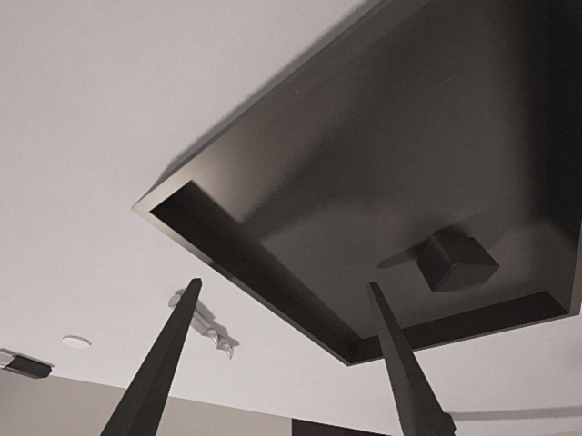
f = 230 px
The distance from the camera to the plug at pixel x=25, y=366 comes out to 10.0 in.
The distance from the camera to the cube at pixel x=456, y=264 comes out to 4.5 in.
The distance from the camera to the spot at x=420, y=172 comes out to 4.2 in.
The distance from the camera to the tray at pixel x=400, y=175 comes out to 4.3 in.
The distance from the camera to the coin at pixel x=76, y=341 comes out to 9.0 in.
The distance from the camera to the spot at x=405, y=154 comes out to 4.0 in.
The range from the camera to the spot at x=514, y=155 is 4.0 in.
